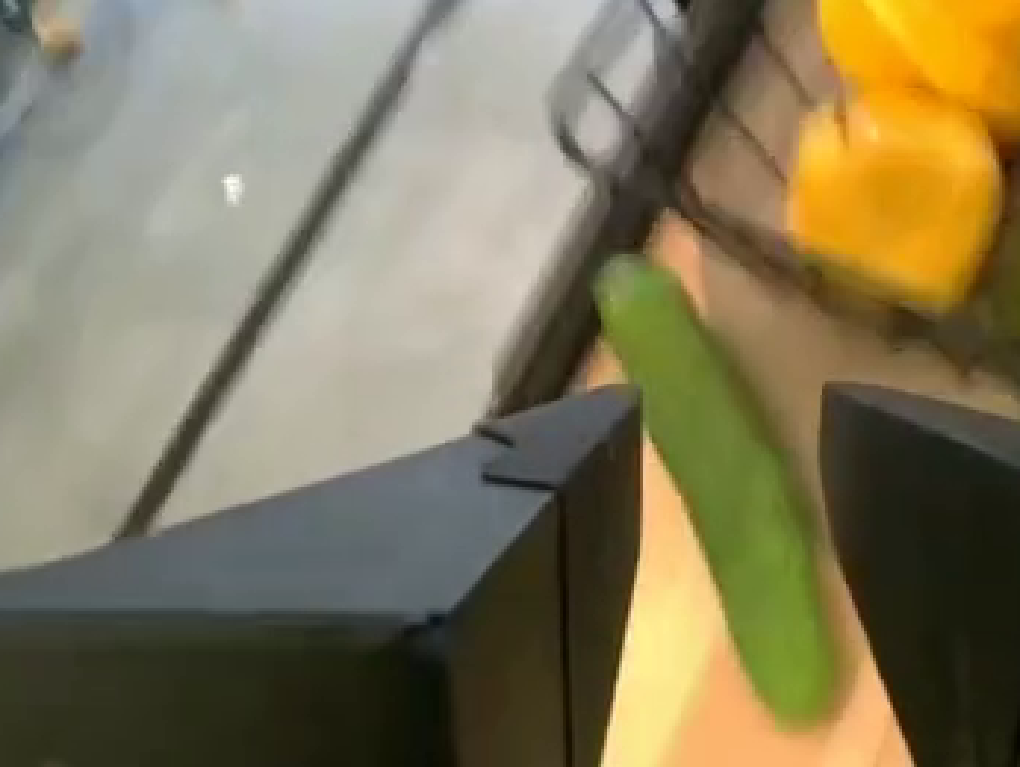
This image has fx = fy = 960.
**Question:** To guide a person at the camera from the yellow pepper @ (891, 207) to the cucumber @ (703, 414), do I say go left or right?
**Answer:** Left.

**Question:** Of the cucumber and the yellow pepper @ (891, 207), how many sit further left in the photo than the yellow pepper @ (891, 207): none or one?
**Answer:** One.

